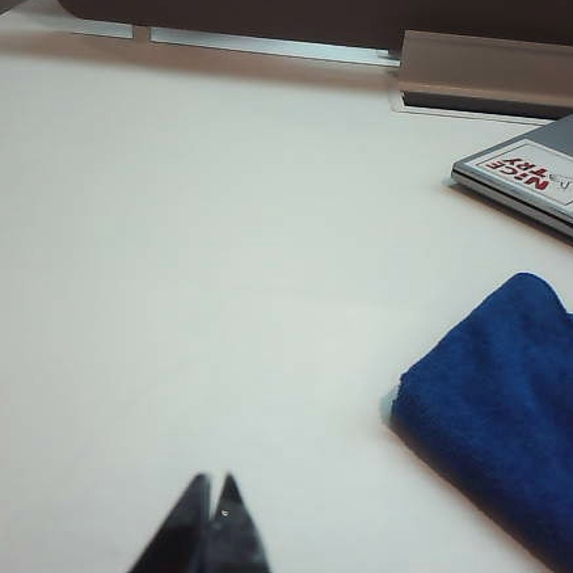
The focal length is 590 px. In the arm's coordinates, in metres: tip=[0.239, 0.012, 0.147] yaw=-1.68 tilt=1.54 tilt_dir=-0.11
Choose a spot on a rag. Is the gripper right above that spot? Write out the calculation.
Rag: pixel (571, 409)
Going straight down, the gripper lands: below the picture
Error right in the picture ≈ 0.148 m
Error up in the picture ≈ 0.136 m
Picture right, in the arm's axes = (cos(yaw), sin(yaw)) = (cos(-1.68), sin(-1.68)) = (-0.109, -0.994)
Picture up, in the arm's axes = (-sin(yaw), cos(yaw)) = (0.994, -0.109)
Move = error right × picture right + error up × picture up = 0.148 × (-0.109, -0.994) + 0.136 × (0.994, -0.109) = (0.119, -0.162) m
Target = tip + move = (0.239, 0.012) + (0.119, -0.162) = (0.358, -0.150) m
Length of the move = √(0.119² + (-0.162)²) = 0.201 m
Lined up (within 0.02 m)? 0.201 ≥ 0.02, so no
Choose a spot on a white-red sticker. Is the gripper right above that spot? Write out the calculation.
White-red sticker: pixel (550, 176)
Going straight down, the gripper lands: below the picture
Error right in the picture ≈ 0.226 m
Error up in the picture ≈ 0.375 m
Picture right, in the arm's axes = (cos(yaw), sin(yaw)) = (cos(-1.68), sin(-1.68)) = (-0.109, -0.994)
Picture up, in the arm's axes = (-sin(yaw), cos(yaw)) = (0.994, -0.109)
Move = error right × picture right + error up × picture up = 0.226 × (-0.109, -0.994) + 0.375 × (0.994, -0.109) = (0.348, -0.266) m
Target = tip + move = (0.239, 0.012) + (0.348, -0.266) = (0.587, -0.254) m
Length of the move = √(0.348² + (-0.266)²) = 0.438 m
Lined up (within 0.02 m)? 0.438 ≥ 0.02, so no
